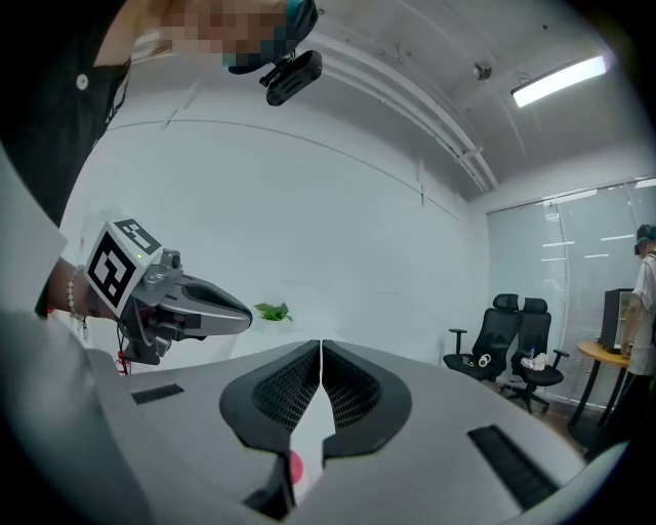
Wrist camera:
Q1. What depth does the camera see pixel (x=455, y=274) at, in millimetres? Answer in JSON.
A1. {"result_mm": 1592}

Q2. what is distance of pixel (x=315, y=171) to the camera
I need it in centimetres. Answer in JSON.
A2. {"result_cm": 101.2}

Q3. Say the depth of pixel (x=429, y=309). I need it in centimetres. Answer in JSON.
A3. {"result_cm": 139.1}

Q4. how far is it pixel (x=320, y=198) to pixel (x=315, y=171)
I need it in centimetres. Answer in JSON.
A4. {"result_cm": 21.2}

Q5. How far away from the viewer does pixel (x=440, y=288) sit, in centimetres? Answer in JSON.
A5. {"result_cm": 146.0}

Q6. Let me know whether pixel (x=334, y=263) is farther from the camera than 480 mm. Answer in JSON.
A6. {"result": true}

